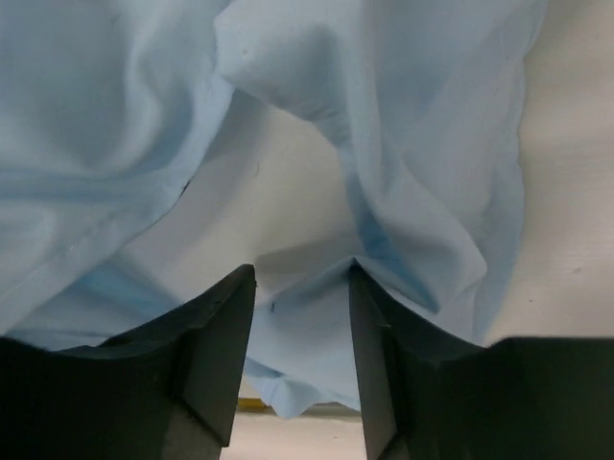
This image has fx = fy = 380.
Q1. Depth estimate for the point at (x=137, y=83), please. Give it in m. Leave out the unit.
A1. 0.13

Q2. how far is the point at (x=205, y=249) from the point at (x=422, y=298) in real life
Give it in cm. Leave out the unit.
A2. 9

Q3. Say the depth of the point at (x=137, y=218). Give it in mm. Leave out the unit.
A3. 137

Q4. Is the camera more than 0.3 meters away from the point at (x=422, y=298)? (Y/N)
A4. N.

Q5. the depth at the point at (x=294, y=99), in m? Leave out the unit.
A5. 0.11

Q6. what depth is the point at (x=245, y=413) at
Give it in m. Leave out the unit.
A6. 0.40

